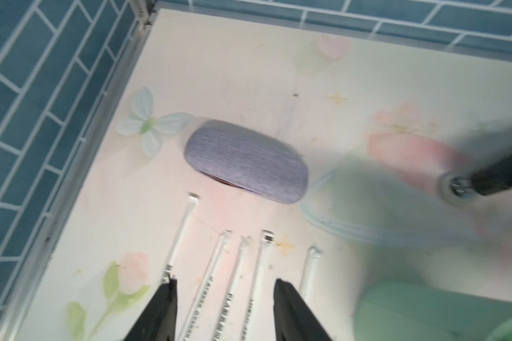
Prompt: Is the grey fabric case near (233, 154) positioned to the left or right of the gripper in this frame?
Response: Right.

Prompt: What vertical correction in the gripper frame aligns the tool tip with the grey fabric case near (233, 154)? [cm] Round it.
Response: 6cm down.

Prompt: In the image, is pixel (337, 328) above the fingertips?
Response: No.

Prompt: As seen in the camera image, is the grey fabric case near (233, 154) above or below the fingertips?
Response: Above.

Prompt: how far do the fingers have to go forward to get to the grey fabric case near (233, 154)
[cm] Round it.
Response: 21cm.

